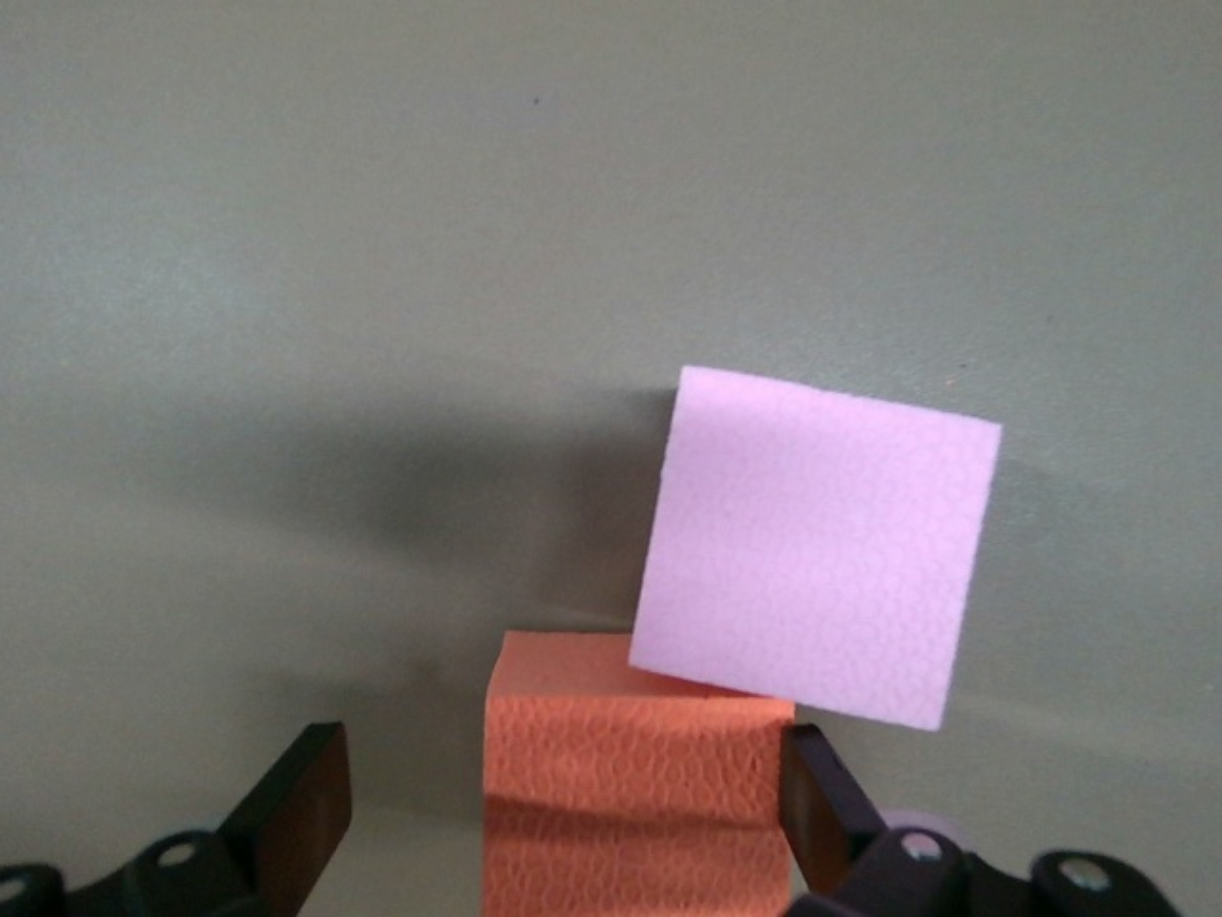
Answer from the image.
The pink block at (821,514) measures 0.059 metres across.
